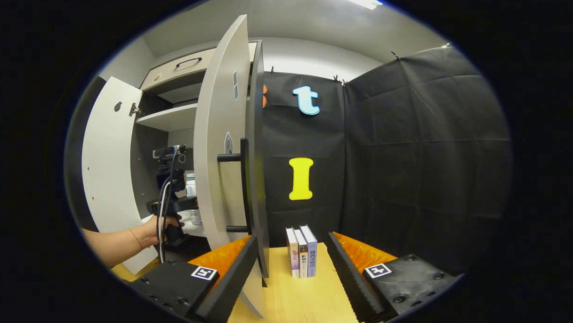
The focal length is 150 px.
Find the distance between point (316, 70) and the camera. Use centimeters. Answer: 115.7 cm
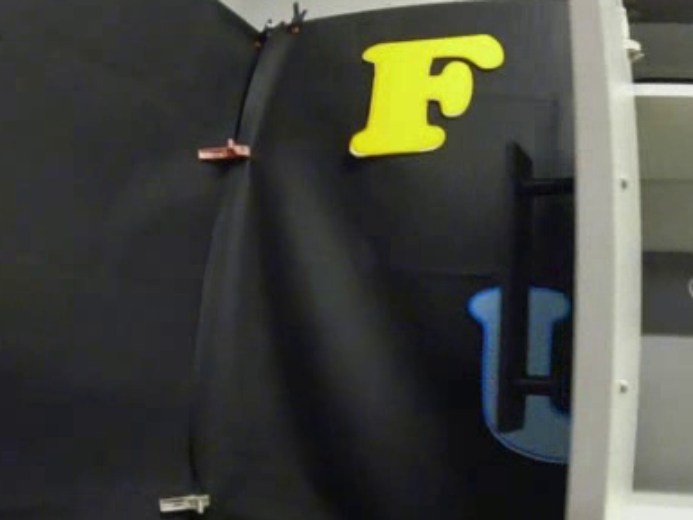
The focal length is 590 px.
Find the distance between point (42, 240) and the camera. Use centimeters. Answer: 74.8 cm
